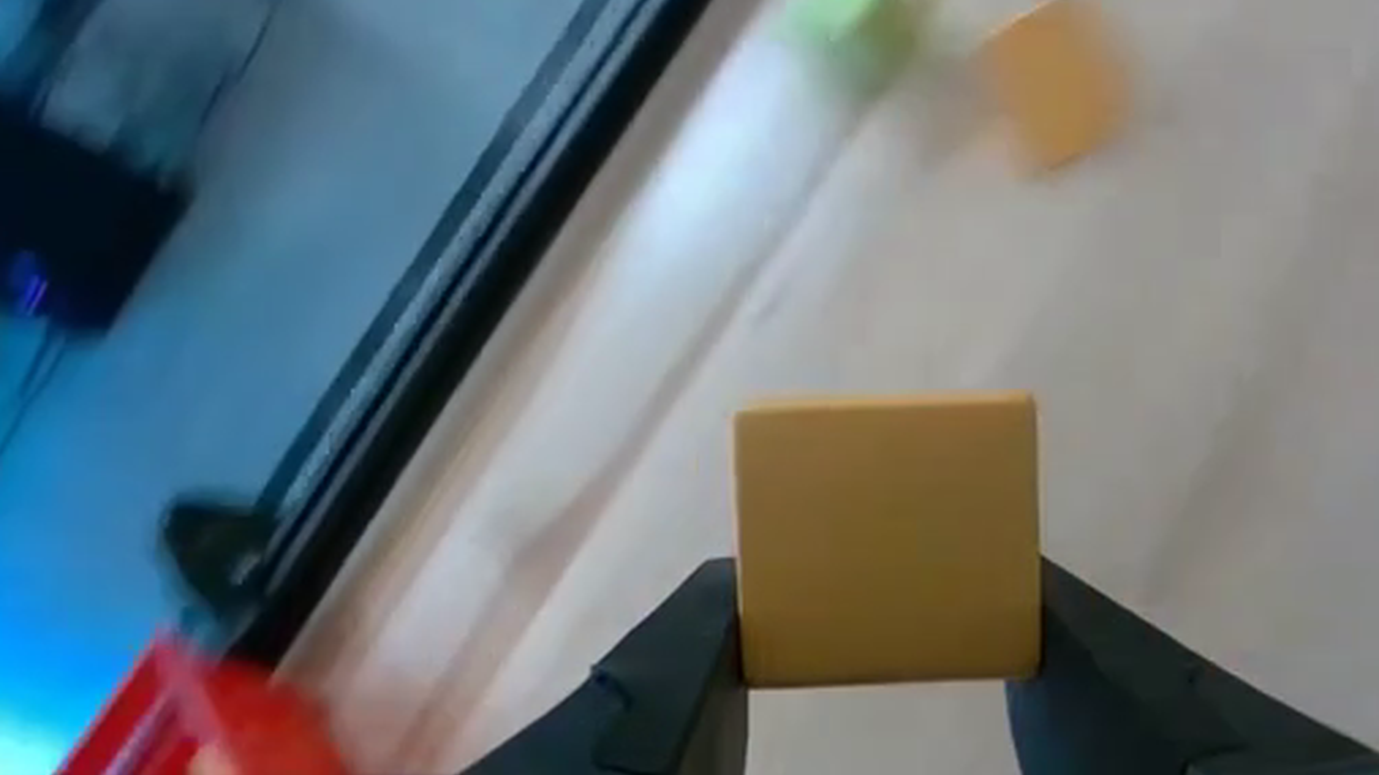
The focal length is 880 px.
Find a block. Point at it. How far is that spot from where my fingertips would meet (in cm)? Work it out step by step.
Where the fingertips would meet: at (874, 605), depth ~ 11.0 cm
Block: at (885, 482), depth ~ 9.0 cm
Forward = object depth - fingertip depth = 9.0 - 11.0 = -2.0 cm
Right of the fingertips ~ -0.1 cm
Down from the fingertips ~ -1.6 cm
Total distance = sqrt(forward**2 + right**2 + down**2) = sqrt((-2.0)**2 + (-0.1)**2 + (-1.6)**2) = 2.6 cm
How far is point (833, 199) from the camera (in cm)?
28.9
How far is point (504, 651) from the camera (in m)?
0.294
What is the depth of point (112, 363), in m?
1.707
